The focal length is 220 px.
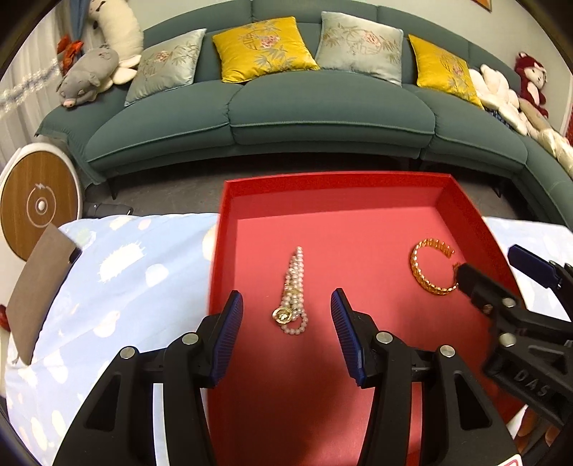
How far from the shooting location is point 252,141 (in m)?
0.665

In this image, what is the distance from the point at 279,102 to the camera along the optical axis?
0.583 m

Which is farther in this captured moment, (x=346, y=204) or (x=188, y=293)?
(x=346, y=204)

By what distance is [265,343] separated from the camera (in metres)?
0.149

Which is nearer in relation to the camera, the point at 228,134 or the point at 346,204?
the point at 346,204

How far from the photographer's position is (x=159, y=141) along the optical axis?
614 mm

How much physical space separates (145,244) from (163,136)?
1.959 ft

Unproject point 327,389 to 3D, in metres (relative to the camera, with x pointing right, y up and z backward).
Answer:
(0.027, -0.102, -0.126)

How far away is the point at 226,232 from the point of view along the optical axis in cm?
17.2

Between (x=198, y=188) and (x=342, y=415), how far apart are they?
95.8 cm

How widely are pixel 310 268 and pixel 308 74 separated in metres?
0.855

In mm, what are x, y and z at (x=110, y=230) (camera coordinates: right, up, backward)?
(-237, 14, -227)

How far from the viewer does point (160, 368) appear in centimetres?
6.4

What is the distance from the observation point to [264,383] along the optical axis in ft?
0.426

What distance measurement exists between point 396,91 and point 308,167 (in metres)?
0.509

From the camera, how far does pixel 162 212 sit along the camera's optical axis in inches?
32.34

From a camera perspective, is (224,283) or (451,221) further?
(451,221)
